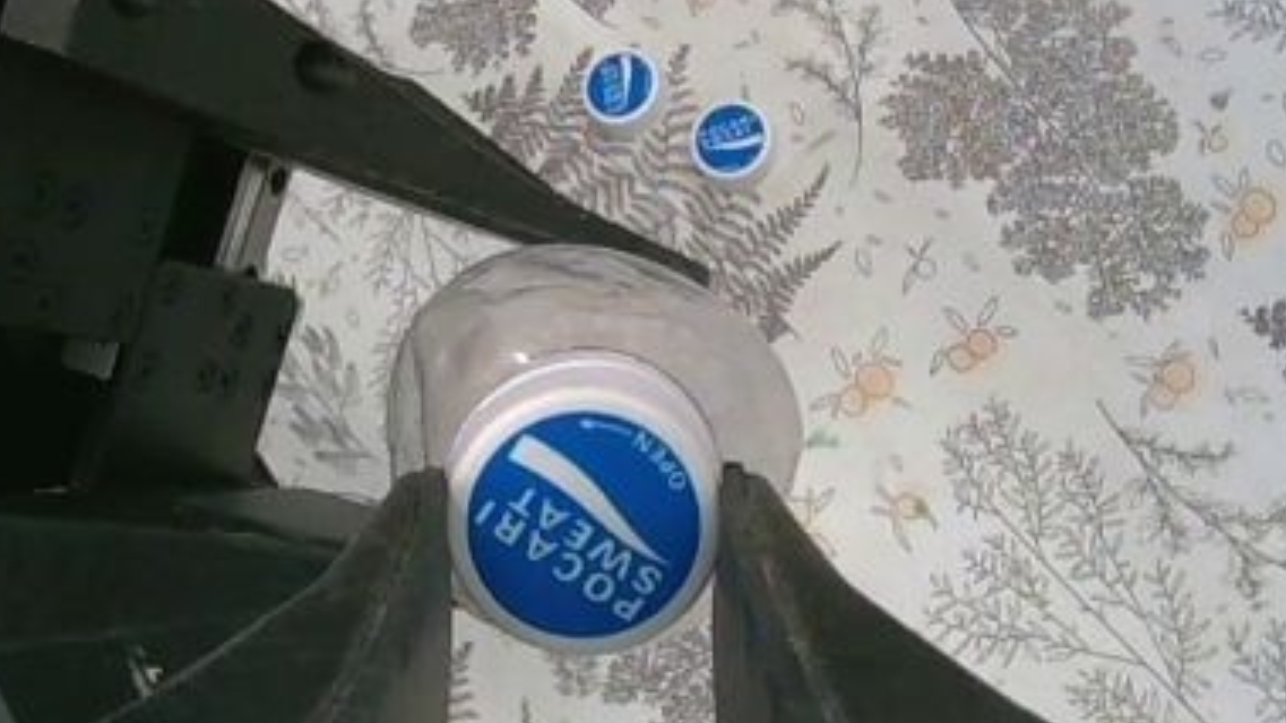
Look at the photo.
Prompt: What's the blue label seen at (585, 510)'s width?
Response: I'd say 2.2 cm.

